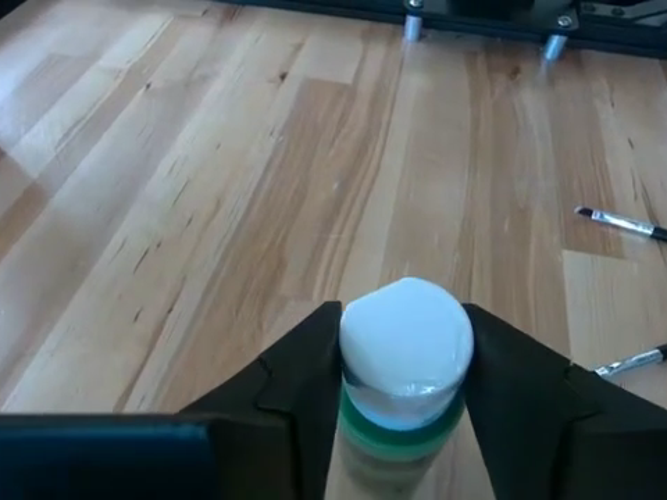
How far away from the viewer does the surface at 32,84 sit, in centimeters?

30.9

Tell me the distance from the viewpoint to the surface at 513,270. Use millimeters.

215

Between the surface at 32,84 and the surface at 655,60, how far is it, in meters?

0.445

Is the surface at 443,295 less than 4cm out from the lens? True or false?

false

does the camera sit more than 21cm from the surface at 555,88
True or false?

true

